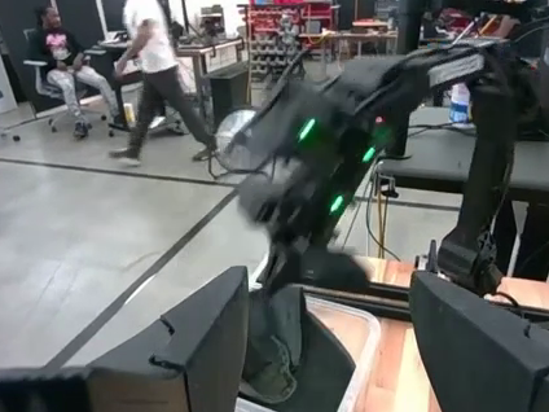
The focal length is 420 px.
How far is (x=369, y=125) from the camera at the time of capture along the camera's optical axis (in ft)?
1.256

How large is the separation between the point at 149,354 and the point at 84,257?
2770 mm

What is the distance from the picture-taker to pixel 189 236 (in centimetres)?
272.3

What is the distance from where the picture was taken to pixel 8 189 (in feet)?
11.564

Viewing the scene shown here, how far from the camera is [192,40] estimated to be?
14.347 ft

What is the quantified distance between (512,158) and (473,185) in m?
0.063

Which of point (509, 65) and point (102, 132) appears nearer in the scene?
point (509, 65)

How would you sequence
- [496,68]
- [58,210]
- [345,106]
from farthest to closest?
[58,210] → [496,68] → [345,106]

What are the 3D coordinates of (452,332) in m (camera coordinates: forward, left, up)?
(0.080, -0.035, -0.025)

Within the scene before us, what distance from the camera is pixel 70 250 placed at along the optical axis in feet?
8.692

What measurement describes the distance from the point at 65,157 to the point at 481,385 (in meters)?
4.523

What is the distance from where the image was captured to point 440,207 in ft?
9.232

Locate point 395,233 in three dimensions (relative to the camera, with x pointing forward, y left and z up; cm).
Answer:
(253.7, -74.4, -17.1)

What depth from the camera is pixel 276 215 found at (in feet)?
1.288

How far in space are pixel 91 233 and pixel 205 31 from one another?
2.696 metres

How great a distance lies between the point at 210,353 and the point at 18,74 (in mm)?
5666

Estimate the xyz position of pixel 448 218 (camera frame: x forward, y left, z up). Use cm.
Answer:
(267.5, -113.7, -8.0)

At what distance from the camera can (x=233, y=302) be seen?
0.085 meters

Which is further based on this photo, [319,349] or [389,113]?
[319,349]

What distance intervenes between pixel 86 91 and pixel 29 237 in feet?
7.795

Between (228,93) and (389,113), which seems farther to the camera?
(228,93)

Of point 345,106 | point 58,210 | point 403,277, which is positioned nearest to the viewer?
point 345,106

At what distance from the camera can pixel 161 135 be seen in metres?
4.618
